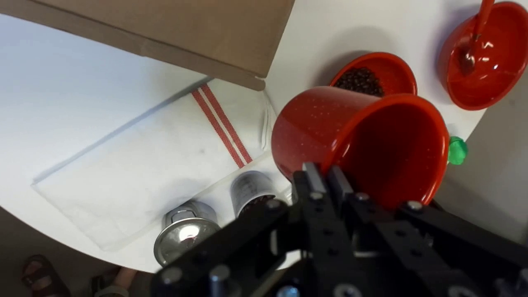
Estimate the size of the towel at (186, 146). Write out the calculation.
Actual span ≈ 33.6 cm
Edges: (67, 217), (268, 99)
Span in pixels = √((268 - 67)² + (217 - 99)²) = 233 px
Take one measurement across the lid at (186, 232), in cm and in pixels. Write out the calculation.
Actual span ≈ 9.2 cm
Edges: (154, 254), (206, 219)
Span in pixels = √((206 - 154)² + (254 - 219)²) = 63 px
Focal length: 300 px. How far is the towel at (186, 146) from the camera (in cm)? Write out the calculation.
Distance = focal length × actual span / span in pixels = 300 × 33.6 / 233 = 43.3 cm
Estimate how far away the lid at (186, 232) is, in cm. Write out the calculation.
Distance = focal length × actual span / span in pixels = 300 × 9.2 / 63 = 43.8 cm
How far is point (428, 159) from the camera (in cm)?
19.2
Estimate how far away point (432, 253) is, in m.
0.089
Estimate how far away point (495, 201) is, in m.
1.158
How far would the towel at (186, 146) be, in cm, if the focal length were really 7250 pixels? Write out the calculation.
Distance = focal length × actual span / span in pixels = 7250 × 33.6 / 233 = 1045.5 cm
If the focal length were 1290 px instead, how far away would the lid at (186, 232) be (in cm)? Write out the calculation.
Distance = focal length × actual span / span in pixels = 1290 × 9.2 / 63 = 188.4 cm
